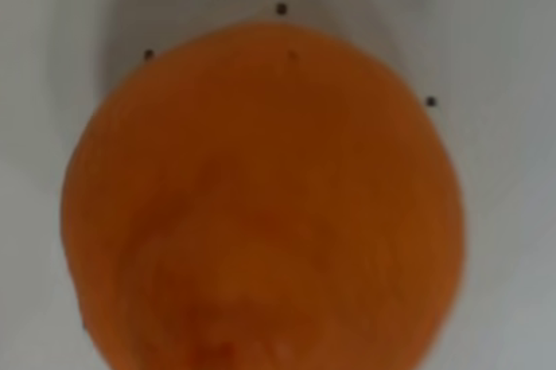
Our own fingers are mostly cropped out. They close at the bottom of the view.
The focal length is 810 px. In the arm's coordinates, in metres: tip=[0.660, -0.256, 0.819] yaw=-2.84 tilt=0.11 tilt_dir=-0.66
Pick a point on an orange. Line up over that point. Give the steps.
Orange: at (263, 214)
Where the gripper would land: (295, 327)
Error right in the picture ≈ -0.006 m
Error up in the picture ≈ 0.014 m
Picture right, in the arm's axes = (cos(yaw), sin(yaw)) = (cos(-2.84), sin(-2.84)) = (-0.955, -0.297)
Picture up, in the arm's axes = (-sin(yaw), cos(yaw)) = (0.297, -0.955)
Move = error right × picture right + error up × picture up = -0.006 × (-0.955, -0.297) + 0.014 × (0.297, -0.955) = (0.010, -0.012) m
New position = tip + move = (0.660, -0.256) + (0.010, -0.012) = (0.670, -0.268) m
Length of the move = √(0.010² + (-0.012)²) = 0.016 m
Lined up before the move (within 0.02 m)? 0.016 < 0.02, so yes
